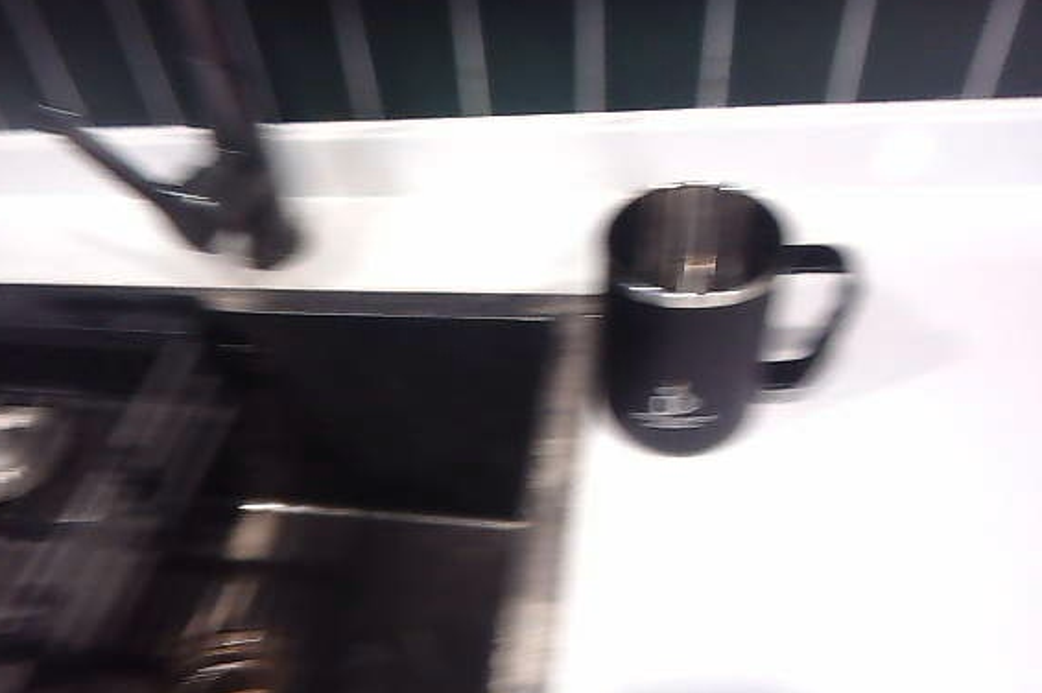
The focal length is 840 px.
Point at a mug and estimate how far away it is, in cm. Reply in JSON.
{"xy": [692, 317], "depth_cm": 35.4}
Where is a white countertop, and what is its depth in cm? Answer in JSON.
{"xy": [821, 585], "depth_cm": 37.0}
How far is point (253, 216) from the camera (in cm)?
55.7
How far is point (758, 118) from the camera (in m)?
0.534
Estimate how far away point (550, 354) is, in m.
0.485
